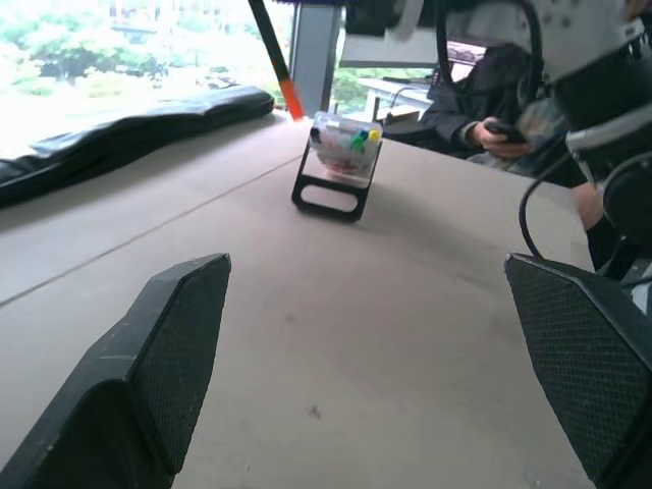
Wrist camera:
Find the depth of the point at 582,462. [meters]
About 0.068 m.
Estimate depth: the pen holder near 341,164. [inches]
Looks like 16.4 in.
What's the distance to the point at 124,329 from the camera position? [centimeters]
That's 6.5 cm.
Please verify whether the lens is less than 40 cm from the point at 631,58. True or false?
True.
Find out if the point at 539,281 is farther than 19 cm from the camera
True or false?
False.
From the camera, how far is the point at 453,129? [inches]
That's 37.6 in.
